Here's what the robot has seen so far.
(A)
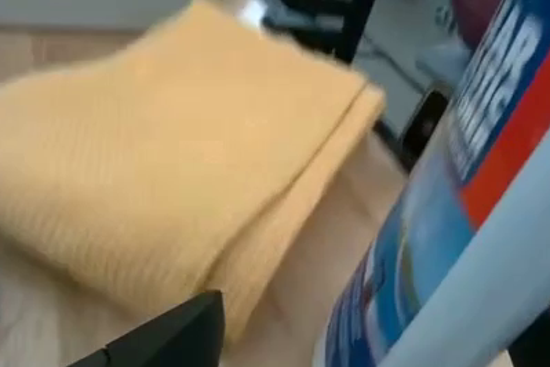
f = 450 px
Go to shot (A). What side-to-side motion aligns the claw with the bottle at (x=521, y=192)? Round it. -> right: 2 cm
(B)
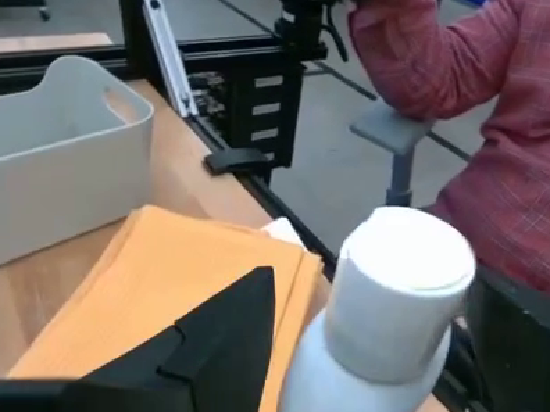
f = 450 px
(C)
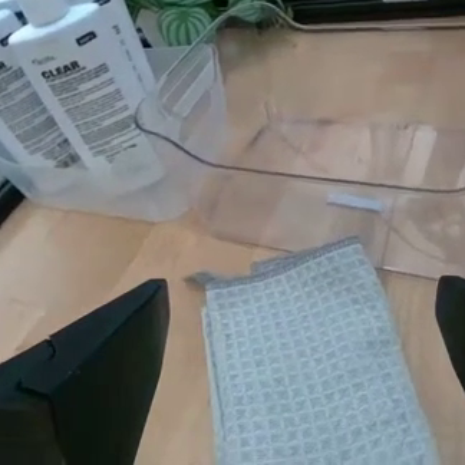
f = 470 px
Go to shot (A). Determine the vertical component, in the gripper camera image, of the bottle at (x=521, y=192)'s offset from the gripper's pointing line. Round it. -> up: 4 cm
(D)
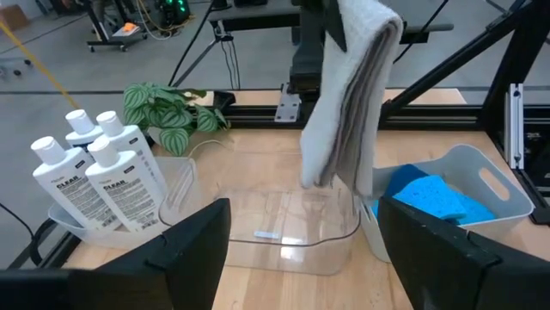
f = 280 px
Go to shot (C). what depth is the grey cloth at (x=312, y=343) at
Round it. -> 25 cm
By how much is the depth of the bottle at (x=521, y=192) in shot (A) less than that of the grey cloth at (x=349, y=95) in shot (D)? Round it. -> 17 cm
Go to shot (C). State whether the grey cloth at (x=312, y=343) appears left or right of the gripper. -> right
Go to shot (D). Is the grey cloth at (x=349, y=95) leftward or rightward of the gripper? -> right
